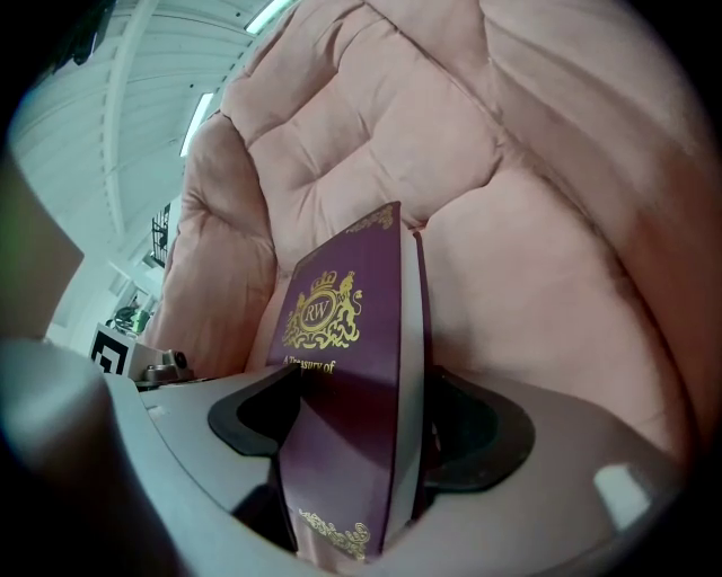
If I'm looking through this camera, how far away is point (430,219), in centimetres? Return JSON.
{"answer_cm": 15.4}
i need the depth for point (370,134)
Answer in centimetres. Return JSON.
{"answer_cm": 18.1}
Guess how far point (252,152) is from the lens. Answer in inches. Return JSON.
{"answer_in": 10.0}
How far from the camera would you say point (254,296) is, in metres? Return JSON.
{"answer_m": 0.242}
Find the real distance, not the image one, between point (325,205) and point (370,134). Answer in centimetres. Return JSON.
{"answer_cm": 11.5}
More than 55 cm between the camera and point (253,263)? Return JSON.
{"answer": false}
